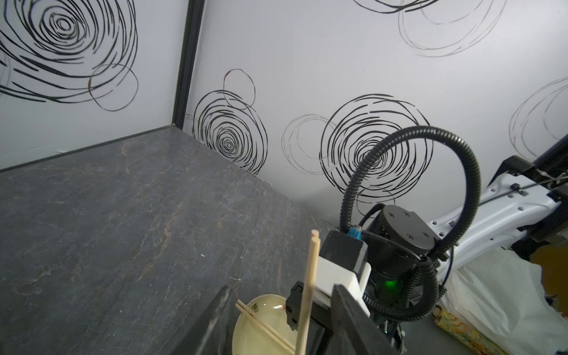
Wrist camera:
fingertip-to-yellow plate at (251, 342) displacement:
left by 5.1 centimetres, down by 28.6 centimetres, forward by 11.8 centimetres
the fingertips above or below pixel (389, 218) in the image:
below
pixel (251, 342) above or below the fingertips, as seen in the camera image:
below
